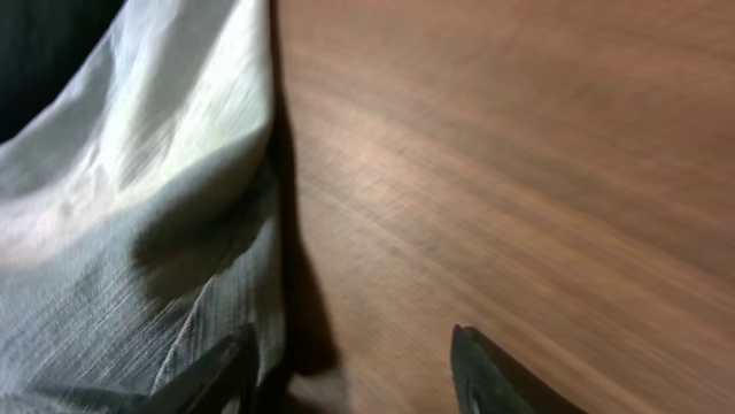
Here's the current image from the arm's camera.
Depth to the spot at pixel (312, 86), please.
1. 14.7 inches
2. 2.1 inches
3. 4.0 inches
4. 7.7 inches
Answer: 4
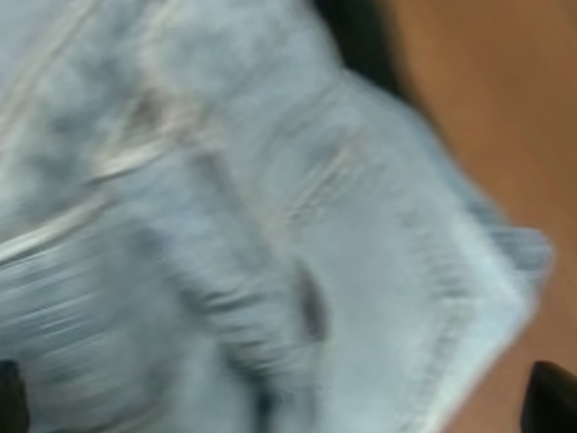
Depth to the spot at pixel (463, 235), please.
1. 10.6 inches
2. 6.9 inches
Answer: 1
